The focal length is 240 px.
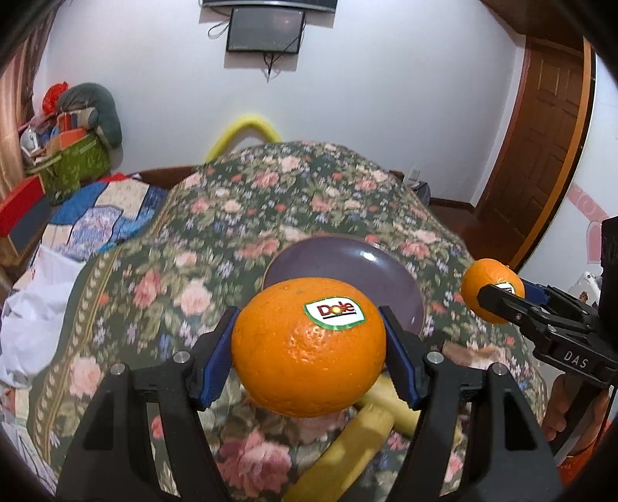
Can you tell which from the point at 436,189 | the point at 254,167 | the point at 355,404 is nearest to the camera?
the point at 355,404

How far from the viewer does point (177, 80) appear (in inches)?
37.46

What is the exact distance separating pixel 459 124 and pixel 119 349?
219.0cm

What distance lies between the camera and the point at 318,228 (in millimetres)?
432

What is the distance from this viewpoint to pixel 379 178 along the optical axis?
625 millimetres

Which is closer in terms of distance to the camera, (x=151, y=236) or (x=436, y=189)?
(x=151, y=236)

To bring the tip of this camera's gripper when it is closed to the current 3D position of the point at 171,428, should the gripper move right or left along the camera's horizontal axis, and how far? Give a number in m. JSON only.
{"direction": "left", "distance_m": 0.035}

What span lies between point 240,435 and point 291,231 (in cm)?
31.1

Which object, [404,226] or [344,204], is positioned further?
[344,204]

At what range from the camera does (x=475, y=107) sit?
133.3 centimetres

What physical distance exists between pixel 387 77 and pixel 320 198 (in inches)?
49.87

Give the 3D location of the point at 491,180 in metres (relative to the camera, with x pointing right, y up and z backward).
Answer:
(1.714, 0.643, -1.683)

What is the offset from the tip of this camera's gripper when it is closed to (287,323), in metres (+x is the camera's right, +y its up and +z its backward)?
(-0.007, 0.009, 0.053)

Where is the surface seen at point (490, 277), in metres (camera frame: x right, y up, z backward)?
(0.137, -0.022, -0.142)

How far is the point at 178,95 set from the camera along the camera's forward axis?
3.323ft

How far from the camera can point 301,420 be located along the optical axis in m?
0.162

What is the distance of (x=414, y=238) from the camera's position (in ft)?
1.385

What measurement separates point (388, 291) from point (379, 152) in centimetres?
151.1

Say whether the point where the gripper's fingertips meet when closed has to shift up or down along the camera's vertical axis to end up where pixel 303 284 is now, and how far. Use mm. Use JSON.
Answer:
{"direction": "up", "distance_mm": 20}

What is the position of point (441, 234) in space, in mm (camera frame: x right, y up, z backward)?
(287, 32, -462)

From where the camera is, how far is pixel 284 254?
0.981 feet

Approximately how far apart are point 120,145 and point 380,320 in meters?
1.734

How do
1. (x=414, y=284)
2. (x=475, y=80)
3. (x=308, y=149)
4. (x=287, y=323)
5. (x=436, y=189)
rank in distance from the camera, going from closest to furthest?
(x=287, y=323)
(x=414, y=284)
(x=308, y=149)
(x=475, y=80)
(x=436, y=189)

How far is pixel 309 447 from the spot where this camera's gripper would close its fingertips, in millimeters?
125

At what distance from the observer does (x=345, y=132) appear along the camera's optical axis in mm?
1406

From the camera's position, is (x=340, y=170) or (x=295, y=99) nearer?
(x=340, y=170)

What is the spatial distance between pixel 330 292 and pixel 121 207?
0.867 m
